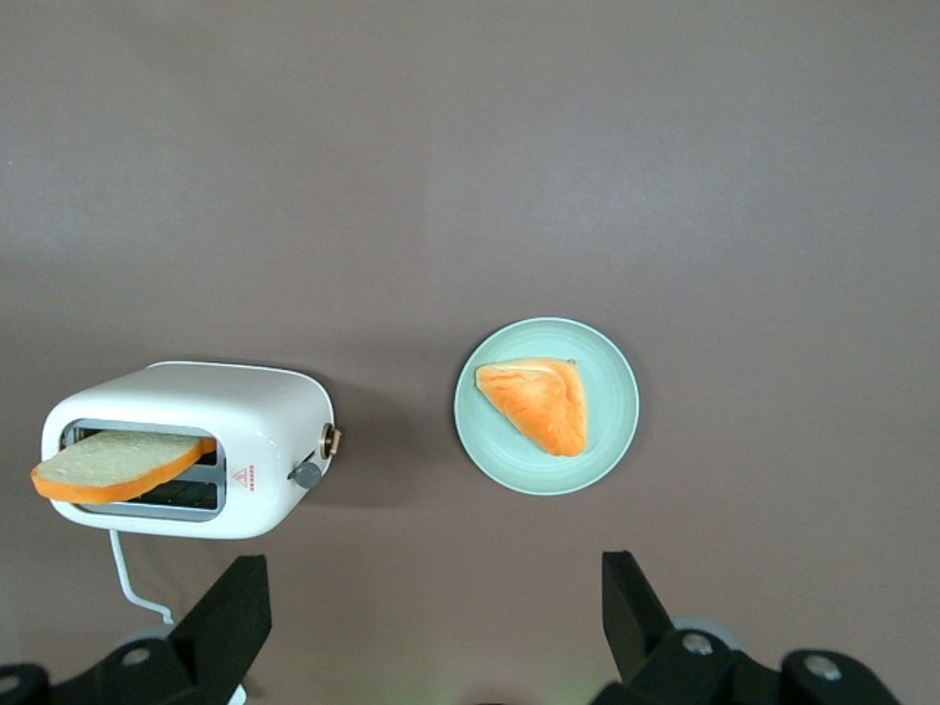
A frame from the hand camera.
Input: If a gripper meant to grasp the leftmost of the button near (x=306, y=473) or the bread slice near (x=118, y=463) in the image slipped onto the other one, which did it end up grasping?
Output: the button
Input: From the camera's angle, does the bread slice near (x=118, y=463) head right if it's pushed away from the button near (x=306, y=473)?
Output: no
Input: If the arm reached for the image centre instead of the toaster near (x=222, y=417), which way would it need to shift to reach the toaster near (x=222, y=417), right or left?
Output: left
